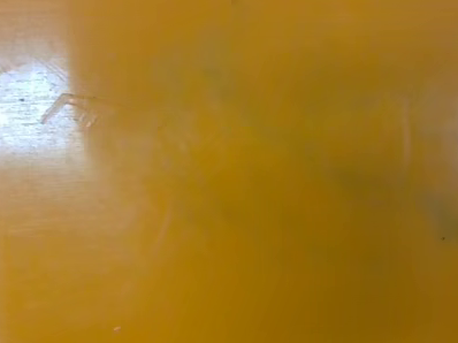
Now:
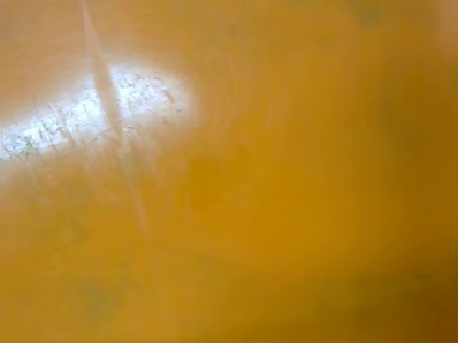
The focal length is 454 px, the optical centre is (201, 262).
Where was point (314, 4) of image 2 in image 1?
[391, 197]
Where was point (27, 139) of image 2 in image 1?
out of view
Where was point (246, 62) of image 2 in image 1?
[260, 272]
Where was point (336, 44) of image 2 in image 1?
[415, 267]
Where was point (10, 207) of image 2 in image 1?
out of view
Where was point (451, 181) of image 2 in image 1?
out of view
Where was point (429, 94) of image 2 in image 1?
out of view
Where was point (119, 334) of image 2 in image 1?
out of view
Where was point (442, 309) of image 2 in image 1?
out of view
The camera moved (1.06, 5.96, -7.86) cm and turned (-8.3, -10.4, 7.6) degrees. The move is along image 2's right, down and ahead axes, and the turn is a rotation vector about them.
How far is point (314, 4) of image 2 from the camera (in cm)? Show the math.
Match in image 1: (391, 197)
Lens distortion: small
Corrected for the turn = (391, 197) rotated by (8.3, 10.4, -7.6) degrees = (490, 83)
Disparity in x = 490 - 314 = 176 px
Pixels from centre = 490 - 201 = 289 px
Depth = (focal length * move right - pixels from centre * move ahead) / disparity = (454 * 1.06 - 289 * (-7.86)) / 176 = (481.24 - (-2271.54)) / 176 = 2752.78 / 176 = 15.6 cm
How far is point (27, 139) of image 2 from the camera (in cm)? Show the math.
Match in image 1: out of view, so can't triangulate
Depth ≈ 18.0 cm
